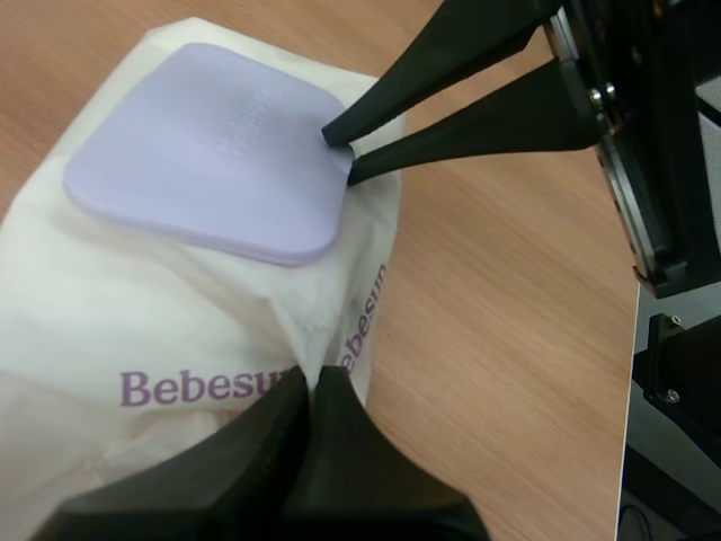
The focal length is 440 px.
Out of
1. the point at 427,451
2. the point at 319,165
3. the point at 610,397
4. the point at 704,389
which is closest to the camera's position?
the point at 319,165

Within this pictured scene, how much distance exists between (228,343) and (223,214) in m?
0.035

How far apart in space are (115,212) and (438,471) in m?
0.168

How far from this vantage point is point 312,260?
0.421ft

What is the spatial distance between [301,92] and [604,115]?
0.109 metres

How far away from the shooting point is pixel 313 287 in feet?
0.418

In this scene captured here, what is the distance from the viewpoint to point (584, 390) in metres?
0.262

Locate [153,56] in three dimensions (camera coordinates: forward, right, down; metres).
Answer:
(0.166, -0.082, -0.081)

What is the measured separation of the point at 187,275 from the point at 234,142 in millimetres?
46

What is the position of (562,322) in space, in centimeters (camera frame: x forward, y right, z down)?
(28.4, 12.7, 3.5)

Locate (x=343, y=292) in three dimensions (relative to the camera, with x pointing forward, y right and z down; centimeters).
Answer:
(13.6, -0.8, 0.7)

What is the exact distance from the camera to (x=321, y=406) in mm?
99

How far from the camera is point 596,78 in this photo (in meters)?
0.113

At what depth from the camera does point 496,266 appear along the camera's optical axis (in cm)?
28.7

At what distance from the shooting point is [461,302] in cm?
25.7

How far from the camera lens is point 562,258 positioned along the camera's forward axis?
32.2 cm

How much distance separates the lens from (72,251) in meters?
0.115

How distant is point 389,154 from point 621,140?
0.068m

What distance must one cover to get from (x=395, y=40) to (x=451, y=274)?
24.8 centimetres

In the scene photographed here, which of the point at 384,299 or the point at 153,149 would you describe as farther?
the point at 384,299

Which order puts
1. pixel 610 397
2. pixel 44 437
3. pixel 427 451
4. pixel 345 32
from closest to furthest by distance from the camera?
pixel 44 437 < pixel 427 451 < pixel 610 397 < pixel 345 32

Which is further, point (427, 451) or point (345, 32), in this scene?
point (345, 32)

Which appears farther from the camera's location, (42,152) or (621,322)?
(621,322)
